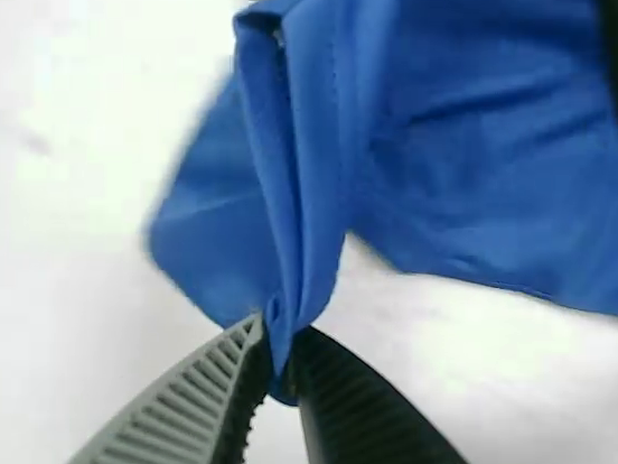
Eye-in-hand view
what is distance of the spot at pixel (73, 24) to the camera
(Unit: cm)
25.6 cm
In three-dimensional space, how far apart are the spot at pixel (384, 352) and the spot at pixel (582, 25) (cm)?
17.1 cm
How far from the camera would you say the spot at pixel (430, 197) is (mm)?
221 mm
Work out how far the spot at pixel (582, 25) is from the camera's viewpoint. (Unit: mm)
192 mm
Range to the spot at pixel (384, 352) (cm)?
26.6 cm
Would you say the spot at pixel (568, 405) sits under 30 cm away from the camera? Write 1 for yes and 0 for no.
1
